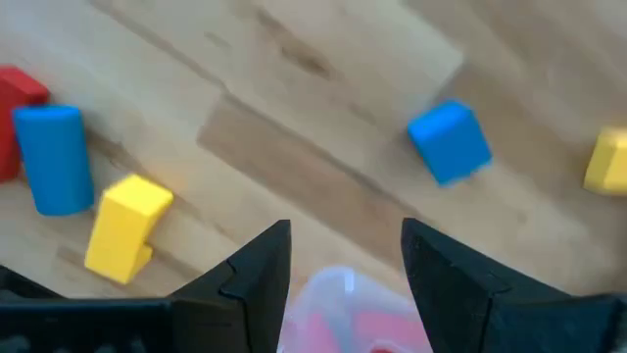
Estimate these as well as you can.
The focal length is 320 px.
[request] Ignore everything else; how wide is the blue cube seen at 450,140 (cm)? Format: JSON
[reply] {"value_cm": 3.0}
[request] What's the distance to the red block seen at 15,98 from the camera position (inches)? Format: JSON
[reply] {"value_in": 7.1}
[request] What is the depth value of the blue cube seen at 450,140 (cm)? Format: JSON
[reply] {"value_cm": 15.7}
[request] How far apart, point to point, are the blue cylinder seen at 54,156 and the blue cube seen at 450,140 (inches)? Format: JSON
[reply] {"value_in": 8.6}
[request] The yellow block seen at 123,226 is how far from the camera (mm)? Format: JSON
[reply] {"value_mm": 189}
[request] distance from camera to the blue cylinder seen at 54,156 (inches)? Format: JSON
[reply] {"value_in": 7.1}
